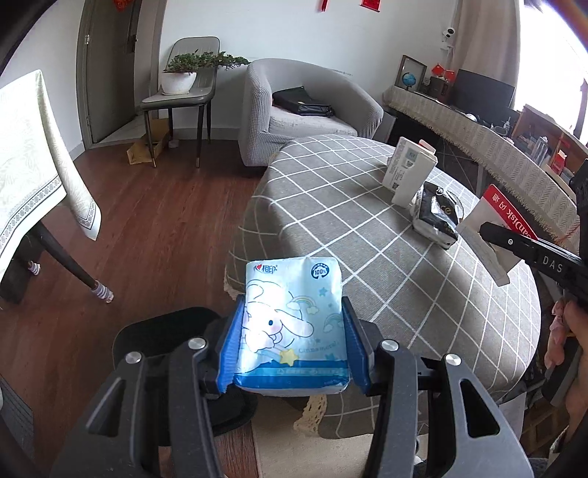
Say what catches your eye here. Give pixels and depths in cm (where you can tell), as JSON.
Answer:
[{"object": "round table", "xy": [348, 221], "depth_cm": 20.7}, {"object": "package", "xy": [493, 218]}, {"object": "long desk", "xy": [477, 136]}, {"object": "grey armchair", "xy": [291, 124], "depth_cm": 95.5}, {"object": "light blue tissue pack", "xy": [290, 316], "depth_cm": 10.8}, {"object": "potted plant", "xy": [180, 79], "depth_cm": 88.9}]

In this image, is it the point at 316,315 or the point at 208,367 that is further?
the point at 316,315

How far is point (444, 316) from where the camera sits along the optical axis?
0.480 ft

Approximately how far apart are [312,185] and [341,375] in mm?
195

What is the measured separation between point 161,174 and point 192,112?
60.4 cm

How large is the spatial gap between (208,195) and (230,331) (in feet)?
3.468

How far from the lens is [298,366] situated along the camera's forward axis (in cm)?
9.0

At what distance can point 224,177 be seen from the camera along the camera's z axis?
116.4cm

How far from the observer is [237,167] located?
4.126 ft

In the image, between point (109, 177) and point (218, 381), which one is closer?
point (218, 381)

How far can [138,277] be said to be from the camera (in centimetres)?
65.9

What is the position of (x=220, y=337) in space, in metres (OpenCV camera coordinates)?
(-0.028, 0.037, 0.080)

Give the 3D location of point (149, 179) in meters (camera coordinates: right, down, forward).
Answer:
(-0.810, -0.362, 1.058)

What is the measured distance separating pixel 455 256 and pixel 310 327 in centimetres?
20.4

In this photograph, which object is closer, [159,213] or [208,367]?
[208,367]

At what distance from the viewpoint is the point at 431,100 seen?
3.148 feet

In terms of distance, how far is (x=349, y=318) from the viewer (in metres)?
0.096

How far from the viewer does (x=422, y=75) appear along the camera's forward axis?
119.9 centimetres
